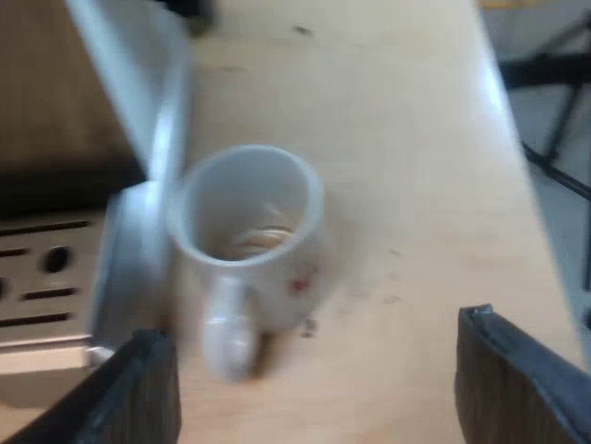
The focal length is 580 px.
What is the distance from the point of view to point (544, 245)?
399mm

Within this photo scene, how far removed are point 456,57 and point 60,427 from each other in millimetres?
502

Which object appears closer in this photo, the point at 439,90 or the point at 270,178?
the point at 270,178

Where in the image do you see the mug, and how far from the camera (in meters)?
[251,230], 0.412 meters

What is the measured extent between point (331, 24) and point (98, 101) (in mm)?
288

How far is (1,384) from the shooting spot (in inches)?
13.46

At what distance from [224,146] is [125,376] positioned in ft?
1.32

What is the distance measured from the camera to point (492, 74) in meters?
0.50

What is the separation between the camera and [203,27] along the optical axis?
57.4 cm

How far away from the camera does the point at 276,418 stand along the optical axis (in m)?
0.35

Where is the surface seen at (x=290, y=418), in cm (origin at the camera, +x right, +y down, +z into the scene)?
(-0.3, 11.9, 34.9)

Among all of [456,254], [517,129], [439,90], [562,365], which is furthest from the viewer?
[517,129]

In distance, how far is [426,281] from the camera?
39.2 cm

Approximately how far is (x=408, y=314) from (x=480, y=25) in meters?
0.30

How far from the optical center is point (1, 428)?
1.191ft

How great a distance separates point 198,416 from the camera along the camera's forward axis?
355mm

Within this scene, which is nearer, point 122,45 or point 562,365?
point 562,365

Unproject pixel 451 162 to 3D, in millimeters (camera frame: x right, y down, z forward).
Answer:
(121, -46, 448)
